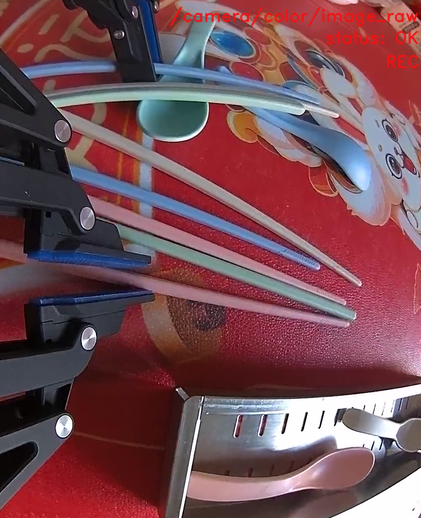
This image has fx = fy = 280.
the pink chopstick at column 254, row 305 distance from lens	148mm
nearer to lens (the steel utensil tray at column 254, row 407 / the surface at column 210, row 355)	The steel utensil tray at column 254, row 407
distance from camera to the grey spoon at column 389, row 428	155mm
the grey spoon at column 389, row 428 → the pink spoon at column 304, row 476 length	86mm
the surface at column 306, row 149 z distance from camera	182mm
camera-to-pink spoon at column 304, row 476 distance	129mm
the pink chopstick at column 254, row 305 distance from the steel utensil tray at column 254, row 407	61mm
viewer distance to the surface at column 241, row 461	131mm
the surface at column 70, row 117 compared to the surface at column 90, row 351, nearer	The surface at column 90, row 351
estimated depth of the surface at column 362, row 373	174mm
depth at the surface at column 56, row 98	114mm
